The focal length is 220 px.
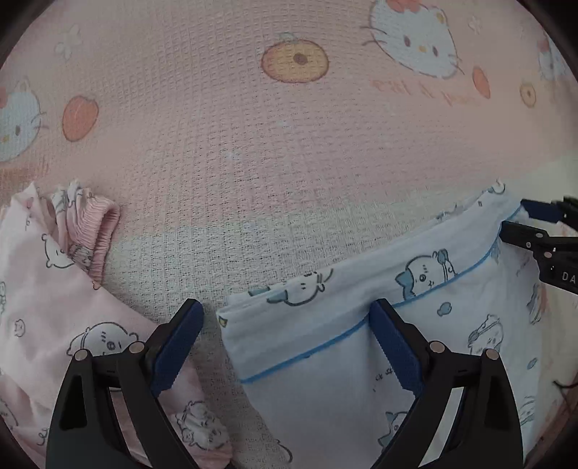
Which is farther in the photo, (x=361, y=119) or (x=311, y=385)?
(x=361, y=119)

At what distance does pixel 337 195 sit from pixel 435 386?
0.12 metres

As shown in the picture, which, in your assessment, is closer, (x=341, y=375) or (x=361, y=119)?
(x=341, y=375)

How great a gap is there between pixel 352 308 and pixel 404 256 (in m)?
0.04

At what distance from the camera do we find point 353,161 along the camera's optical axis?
0.484ft

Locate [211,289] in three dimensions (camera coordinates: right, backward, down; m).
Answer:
(-0.043, -0.124, 0.028)

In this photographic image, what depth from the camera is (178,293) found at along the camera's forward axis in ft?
0.40

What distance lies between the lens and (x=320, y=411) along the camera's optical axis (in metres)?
0.10

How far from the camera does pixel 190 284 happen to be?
124 millimetres

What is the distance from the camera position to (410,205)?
138 millimetres

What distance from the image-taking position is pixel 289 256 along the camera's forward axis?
0.425 ft

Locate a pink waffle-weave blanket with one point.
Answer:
[224,152]

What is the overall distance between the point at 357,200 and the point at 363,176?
0.064 ft

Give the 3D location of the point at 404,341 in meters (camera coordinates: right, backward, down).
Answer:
(0.047, -0.072, 0.039)

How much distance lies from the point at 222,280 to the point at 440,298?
0.14 metres

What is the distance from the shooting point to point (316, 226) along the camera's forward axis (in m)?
0.14

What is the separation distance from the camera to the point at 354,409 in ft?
0.32
